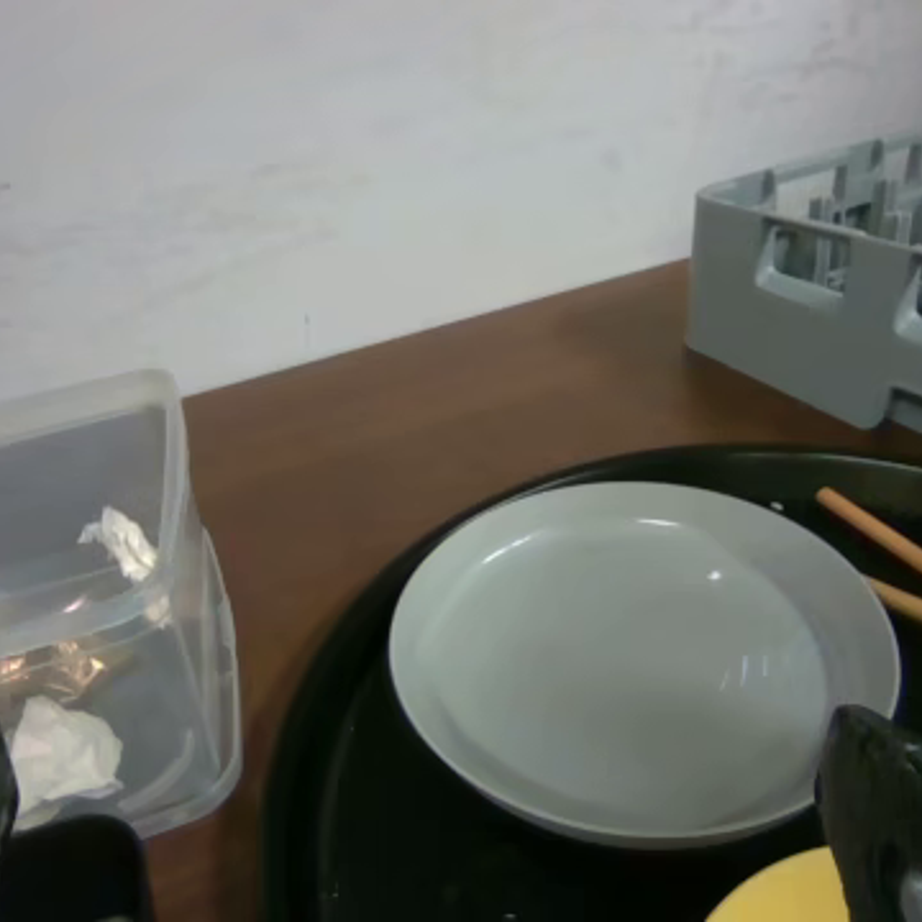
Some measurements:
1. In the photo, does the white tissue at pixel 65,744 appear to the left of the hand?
yes
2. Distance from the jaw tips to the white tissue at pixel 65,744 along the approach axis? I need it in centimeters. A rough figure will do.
13 cm
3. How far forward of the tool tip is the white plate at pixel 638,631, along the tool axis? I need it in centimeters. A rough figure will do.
21 cm
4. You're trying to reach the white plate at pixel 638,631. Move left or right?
right
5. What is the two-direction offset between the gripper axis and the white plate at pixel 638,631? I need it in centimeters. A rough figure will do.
9 cm to the right and 14 cm down
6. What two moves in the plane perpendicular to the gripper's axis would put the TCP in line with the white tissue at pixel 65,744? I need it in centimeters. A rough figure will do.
12 cm to the left and 13 cm down
